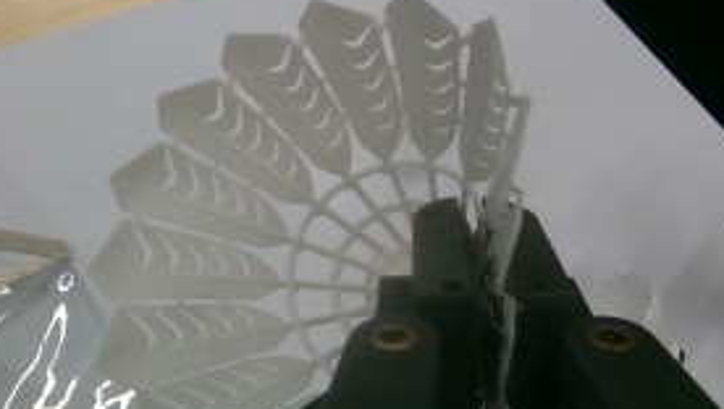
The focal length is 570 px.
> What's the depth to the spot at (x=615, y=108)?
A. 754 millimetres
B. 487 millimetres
B.
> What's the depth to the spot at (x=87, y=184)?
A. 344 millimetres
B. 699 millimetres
A.
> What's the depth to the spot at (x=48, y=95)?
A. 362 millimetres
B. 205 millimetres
A.
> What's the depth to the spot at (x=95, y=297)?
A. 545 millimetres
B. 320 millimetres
B.
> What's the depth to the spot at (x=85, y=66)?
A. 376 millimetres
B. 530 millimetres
A.
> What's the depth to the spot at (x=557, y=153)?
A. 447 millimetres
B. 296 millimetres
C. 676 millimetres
A.
